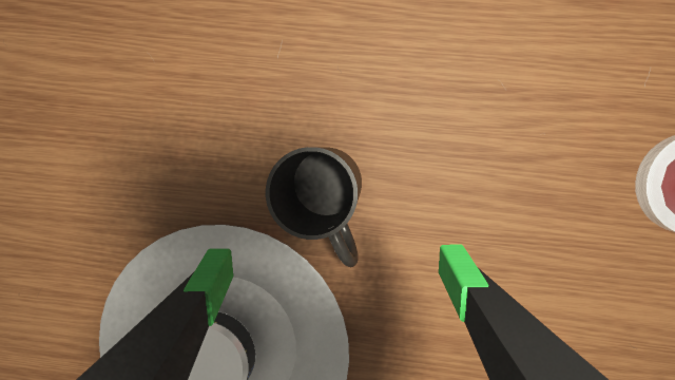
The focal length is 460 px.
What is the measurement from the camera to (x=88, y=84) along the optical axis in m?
0.445

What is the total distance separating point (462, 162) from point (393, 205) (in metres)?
0.075

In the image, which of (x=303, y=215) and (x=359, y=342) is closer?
(x=303, y=215)

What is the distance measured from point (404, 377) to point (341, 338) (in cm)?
7.6

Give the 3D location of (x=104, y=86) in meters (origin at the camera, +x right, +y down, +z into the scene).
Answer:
(-0.225, -0.101, 0.444)

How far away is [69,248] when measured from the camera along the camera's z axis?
0.462 m

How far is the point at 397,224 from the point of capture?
0.434 metres

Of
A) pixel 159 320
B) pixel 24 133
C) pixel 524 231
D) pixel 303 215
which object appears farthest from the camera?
pixel 24 133

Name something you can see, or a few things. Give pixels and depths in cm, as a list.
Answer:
- plate (256, 298): 44.7 cm
- mug (316, 196): 43.3 cm
- can (225, 352): 41.7 cm

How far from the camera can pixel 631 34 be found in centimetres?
40.2

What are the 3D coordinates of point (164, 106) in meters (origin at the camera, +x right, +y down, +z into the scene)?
(-0.167, -0.081, 0.441)

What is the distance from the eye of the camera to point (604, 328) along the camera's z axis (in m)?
0.427

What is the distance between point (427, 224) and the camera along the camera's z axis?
1.415ft

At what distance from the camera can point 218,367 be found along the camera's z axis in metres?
0.419

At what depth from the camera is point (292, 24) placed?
0.425 m

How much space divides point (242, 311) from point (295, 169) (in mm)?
151

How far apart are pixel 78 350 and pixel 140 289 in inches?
4.07

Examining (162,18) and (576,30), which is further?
(162,18)
